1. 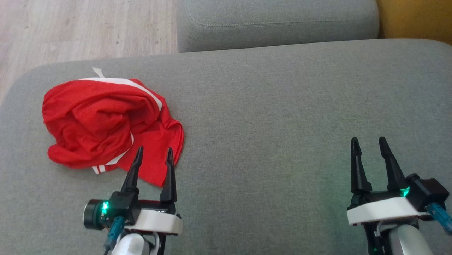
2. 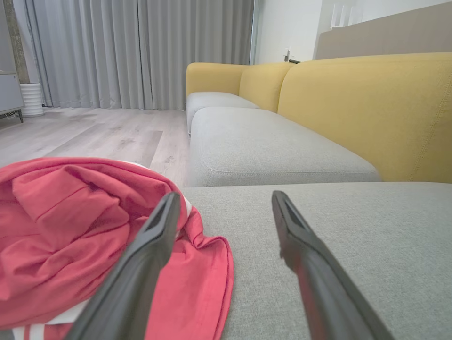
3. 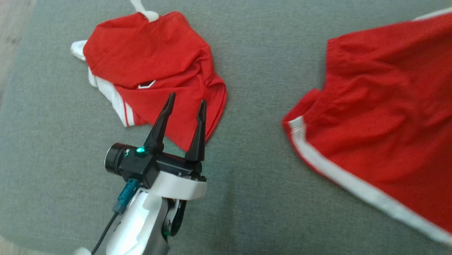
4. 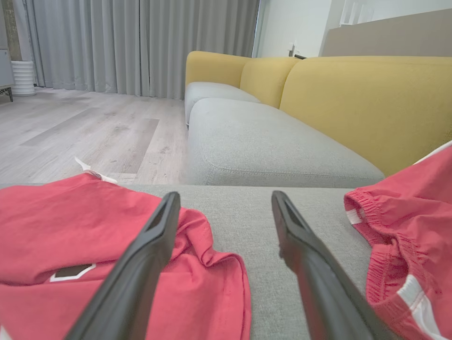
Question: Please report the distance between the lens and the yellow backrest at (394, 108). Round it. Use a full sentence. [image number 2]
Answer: Relative to the camera, the yellow backrest at (394, 108) sits at a depth of 0.7 metres.

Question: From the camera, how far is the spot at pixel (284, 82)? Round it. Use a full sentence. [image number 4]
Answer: The spot at pixel (284, 82) lies at roughly 1.6 metres from the camera.

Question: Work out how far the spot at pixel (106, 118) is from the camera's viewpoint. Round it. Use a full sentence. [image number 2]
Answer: The spot at pixel (106, 118) lies at roughly 2.7 metres from the camera.

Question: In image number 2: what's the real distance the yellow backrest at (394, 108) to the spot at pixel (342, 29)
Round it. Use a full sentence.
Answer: In the real scene, the yellow backrest at (394, 108) and the spot at pixel (342, 29) are separated by 1.0 metres, point to point.

